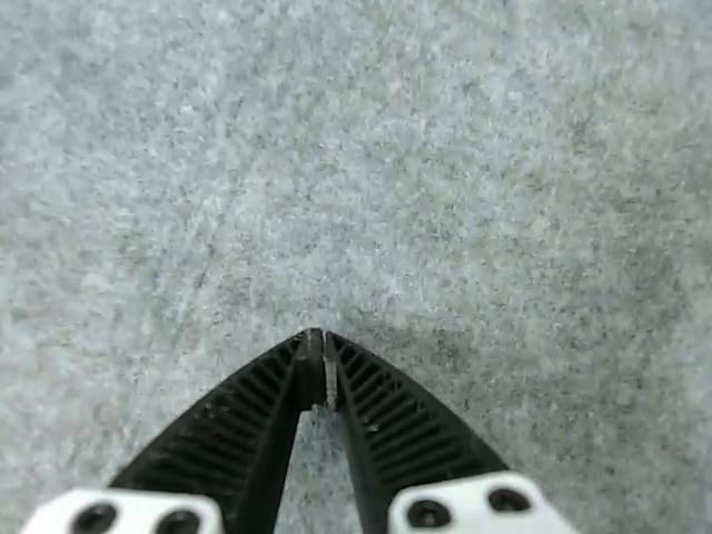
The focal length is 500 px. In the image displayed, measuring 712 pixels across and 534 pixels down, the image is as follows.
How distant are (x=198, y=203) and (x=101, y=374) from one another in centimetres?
5.3

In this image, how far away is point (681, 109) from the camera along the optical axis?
134 mm

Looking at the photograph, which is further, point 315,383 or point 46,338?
point 46,338

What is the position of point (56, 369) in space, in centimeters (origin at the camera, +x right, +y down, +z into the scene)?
(-7.8, 3.0, 13.8)

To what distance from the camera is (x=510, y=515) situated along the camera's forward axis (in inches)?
2.83

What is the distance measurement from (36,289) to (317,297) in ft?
0.256

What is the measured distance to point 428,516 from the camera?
74 mm

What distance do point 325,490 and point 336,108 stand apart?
0.333 feet

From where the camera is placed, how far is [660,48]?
13.6 centimetres

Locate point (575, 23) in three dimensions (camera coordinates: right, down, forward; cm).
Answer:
(6.3, -6.4, 13.8)

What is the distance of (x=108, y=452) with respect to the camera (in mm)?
136

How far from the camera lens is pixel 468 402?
0.131 m

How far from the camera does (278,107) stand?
0.461ft

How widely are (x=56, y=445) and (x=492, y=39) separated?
16.2 cm

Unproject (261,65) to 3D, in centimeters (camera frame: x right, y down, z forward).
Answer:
(-2.3, -5.5, 14.2)

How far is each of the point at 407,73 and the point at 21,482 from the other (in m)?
0.153

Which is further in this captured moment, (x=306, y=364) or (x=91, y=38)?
(x=91, y=38)

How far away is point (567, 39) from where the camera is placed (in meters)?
0.138

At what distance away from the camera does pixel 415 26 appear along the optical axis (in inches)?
5.52

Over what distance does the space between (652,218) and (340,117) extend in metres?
0.086
